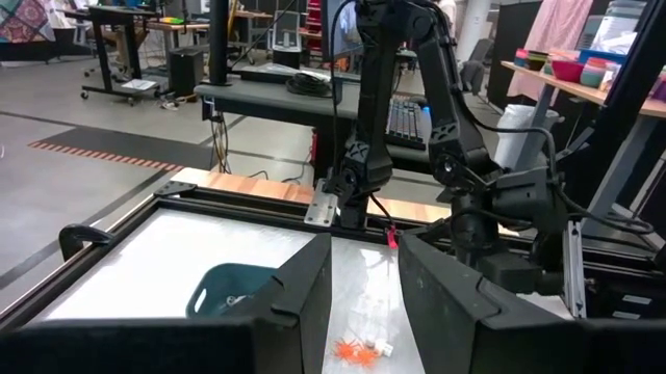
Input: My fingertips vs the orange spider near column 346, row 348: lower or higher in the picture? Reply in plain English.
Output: The fingertips are higher in the picture.
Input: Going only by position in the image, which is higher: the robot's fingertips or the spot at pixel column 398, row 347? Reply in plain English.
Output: The robot's fingertips are higher in the image.
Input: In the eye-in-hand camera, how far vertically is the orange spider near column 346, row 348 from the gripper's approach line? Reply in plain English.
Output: Aligning the fingers with the orange spider near column 346, row 348, as seen in the wrist camera, takes a vertical move of 270 mm down.
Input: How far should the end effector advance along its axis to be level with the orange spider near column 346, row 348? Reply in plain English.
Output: The approach depth from the fingertips to the orange spider near column 346, row 348 is about 226 mm.
